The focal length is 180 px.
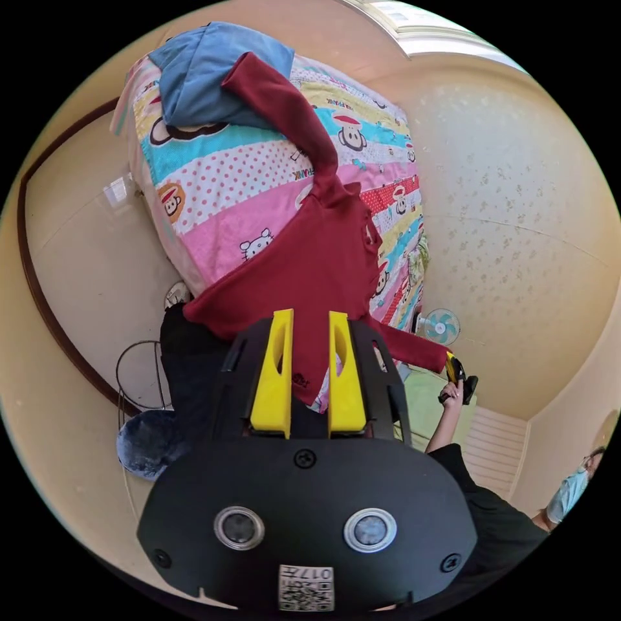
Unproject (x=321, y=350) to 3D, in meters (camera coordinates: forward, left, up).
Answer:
(0.553, -0.027, -0.100)

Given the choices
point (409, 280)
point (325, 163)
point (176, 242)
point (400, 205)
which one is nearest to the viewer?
point (176, 242)

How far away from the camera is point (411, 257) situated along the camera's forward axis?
3.923 ft

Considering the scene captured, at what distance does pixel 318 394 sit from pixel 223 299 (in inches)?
18.64

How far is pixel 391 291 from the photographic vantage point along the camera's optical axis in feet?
3.306

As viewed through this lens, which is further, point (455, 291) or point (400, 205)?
point (455, 291)

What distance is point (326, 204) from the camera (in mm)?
435

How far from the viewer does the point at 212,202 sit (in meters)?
0.251

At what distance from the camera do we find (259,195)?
0.317m

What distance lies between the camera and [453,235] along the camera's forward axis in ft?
3.866

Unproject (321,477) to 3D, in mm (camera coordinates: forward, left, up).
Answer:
(42, -3, -47)

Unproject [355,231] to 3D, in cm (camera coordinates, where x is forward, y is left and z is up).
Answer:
(56.1, -14.1, 28.6)

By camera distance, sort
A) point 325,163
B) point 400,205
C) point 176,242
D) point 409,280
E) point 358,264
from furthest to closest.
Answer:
point 409,280, point 400,205, point 358,264, point 325,163, point 176,242

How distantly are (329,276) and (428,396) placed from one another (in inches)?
95.91

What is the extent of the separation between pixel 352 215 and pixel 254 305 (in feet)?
1.356

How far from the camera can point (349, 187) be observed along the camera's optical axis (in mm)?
449

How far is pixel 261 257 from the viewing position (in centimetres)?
34.1

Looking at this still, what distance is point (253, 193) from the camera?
0.305 metres

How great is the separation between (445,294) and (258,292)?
1871mm

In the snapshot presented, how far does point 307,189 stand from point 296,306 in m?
0.309

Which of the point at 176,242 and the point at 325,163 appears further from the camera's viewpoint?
the point at 325,163

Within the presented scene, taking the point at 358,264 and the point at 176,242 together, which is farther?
the point at 358,264

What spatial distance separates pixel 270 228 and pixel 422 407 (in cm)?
257.5
